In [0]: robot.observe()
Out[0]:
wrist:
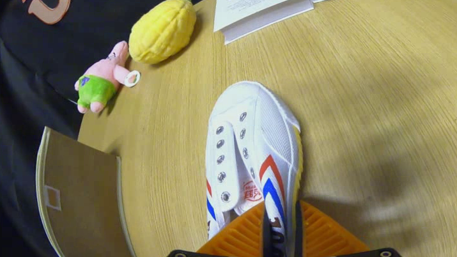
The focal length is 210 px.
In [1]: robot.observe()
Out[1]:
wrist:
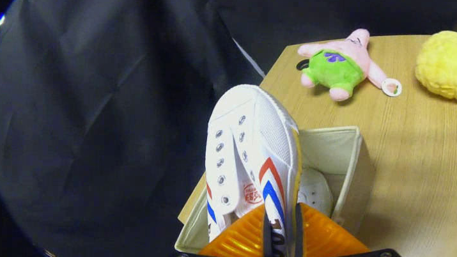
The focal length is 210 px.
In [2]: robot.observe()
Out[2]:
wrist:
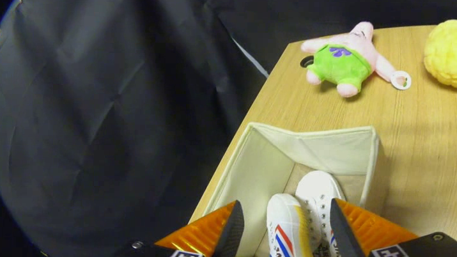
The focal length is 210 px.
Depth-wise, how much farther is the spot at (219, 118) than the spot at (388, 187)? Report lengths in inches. 31.5 inches
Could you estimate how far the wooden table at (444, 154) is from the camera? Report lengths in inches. 8.0 inches
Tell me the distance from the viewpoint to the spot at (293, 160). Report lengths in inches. 15.0 inches
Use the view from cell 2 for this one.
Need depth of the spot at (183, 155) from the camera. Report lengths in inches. 38.9 inches
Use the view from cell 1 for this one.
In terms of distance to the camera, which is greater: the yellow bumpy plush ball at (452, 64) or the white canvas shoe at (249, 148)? The yellow bumpy plush ball
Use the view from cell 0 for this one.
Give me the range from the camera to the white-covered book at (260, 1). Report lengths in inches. 11.3 inches
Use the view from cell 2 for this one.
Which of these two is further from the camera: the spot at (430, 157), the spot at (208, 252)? The spot at (430, 157)
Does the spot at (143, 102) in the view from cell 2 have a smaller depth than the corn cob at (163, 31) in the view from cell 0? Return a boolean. False
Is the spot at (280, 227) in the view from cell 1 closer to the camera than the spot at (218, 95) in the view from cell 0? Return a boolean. True
